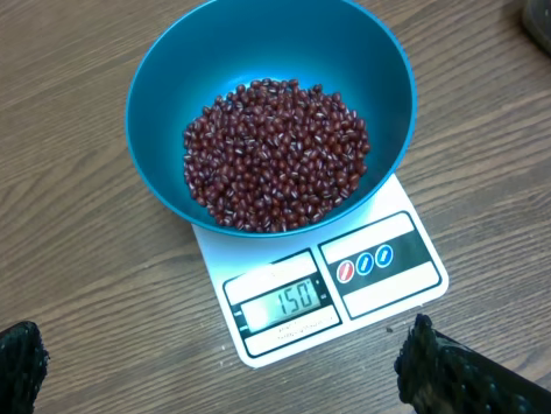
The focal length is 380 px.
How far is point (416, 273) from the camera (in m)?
0.257
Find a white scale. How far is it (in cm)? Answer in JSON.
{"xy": [310, 285], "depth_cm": 26.4}
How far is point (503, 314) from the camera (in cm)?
25.6
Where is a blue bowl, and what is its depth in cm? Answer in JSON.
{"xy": [317, 41], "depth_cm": 26.3}
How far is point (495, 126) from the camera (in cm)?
29.9
